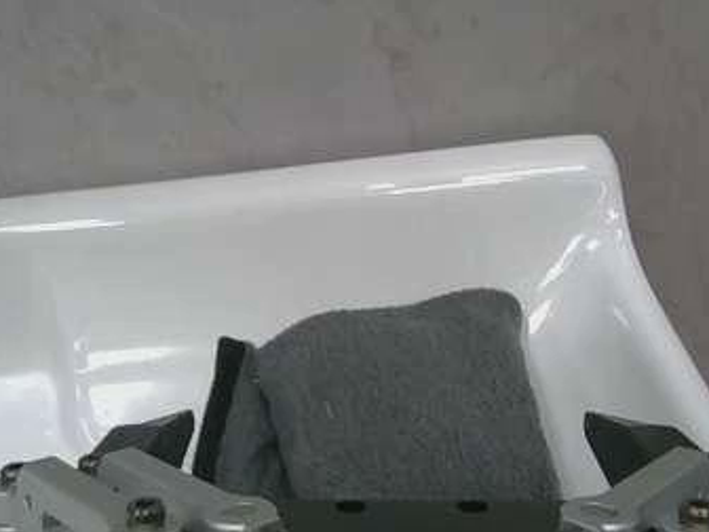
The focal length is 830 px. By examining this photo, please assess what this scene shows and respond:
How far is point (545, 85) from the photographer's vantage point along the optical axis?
29.1cm

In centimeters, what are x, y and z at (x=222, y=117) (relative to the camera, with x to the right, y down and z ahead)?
(-4.6, -5.2, 28.6)

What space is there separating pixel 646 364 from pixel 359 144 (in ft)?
0.406

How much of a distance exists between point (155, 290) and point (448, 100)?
0.406ft

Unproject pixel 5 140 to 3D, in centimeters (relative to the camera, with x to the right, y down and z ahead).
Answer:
(-12.1, -4.4, 28.2)

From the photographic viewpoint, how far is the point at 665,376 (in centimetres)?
24.7

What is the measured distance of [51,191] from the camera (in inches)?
11.69

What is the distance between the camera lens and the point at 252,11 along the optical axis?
26.3 cm

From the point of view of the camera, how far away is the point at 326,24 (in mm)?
269

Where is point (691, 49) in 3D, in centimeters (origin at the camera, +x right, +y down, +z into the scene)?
(11.9, -7.7, 28.8)

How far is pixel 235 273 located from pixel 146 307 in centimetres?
3.4

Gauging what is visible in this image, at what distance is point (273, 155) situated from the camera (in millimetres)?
298

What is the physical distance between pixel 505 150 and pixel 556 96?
27mm

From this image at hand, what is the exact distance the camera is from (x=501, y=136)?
0.995ft

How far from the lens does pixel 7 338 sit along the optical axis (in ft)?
0.974

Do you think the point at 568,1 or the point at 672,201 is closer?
the point at 568,1

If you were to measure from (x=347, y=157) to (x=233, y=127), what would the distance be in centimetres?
4.3

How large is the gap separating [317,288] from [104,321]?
0.251 ft

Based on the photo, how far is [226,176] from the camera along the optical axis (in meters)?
0.301
